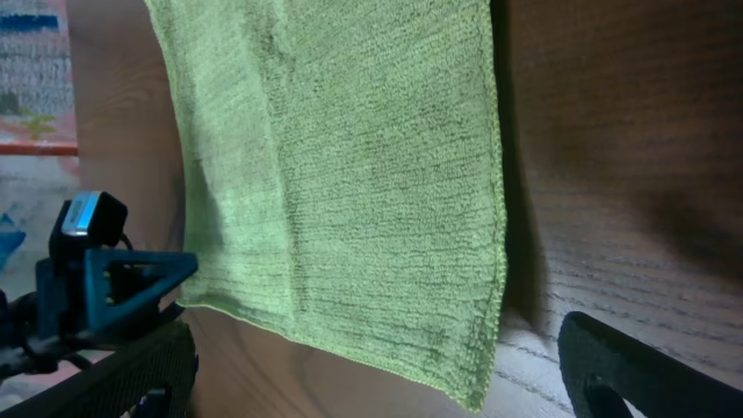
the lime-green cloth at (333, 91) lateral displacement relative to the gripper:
left: 1.9 centimetres
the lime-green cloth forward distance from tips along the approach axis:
13.1 centimetres
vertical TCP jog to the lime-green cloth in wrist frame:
up: 4.5 centimetres
